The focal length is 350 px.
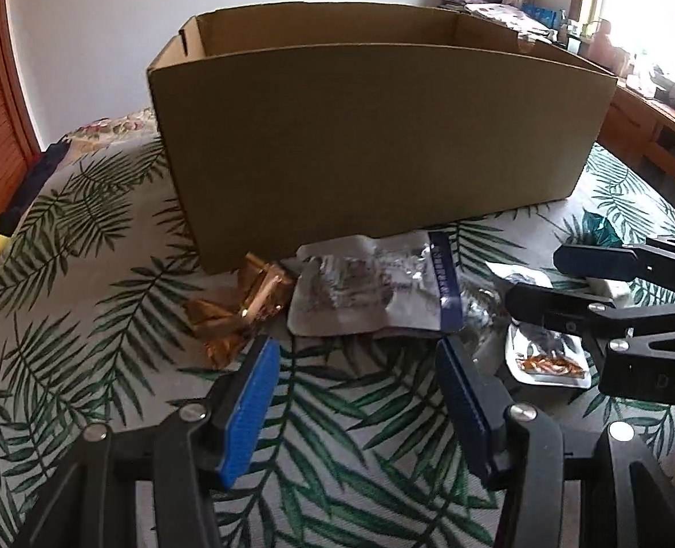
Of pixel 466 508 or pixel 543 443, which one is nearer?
pixel 543 443

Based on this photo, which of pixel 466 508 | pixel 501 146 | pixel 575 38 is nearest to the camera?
pixel 466 508

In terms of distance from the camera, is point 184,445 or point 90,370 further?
point 90,370

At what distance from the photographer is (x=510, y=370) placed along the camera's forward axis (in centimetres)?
13.7

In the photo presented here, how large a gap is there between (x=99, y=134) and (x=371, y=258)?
1.109 m

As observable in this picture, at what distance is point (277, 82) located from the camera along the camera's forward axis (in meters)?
0.125

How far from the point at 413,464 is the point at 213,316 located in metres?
0.109

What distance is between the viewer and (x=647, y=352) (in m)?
0.079

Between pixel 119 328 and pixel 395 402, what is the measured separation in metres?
0.153

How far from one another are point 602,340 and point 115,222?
1.005 feet

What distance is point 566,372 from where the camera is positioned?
0.466 ft

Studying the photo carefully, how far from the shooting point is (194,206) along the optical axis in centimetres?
16.0

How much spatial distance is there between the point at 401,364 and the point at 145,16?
203.5 cm

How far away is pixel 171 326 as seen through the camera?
174 mm

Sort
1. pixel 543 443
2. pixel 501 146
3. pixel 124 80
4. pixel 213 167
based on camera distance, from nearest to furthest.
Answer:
pixel 543 443 < pixel 213 167 < pixel 501 146 < pixel 124 80

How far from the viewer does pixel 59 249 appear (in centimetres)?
21.1

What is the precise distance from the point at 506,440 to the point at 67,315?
23.4cm

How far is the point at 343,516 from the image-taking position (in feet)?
0.381

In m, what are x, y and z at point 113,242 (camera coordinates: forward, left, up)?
(0.217, 0.162, 0.020)

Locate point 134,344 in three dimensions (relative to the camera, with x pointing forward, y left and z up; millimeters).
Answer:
(165, 110, -39)

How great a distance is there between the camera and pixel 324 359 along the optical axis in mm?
166

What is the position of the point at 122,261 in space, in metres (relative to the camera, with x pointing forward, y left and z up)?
(0.205, 0.145, 0.006)

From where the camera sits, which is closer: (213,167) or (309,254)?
(213,167)
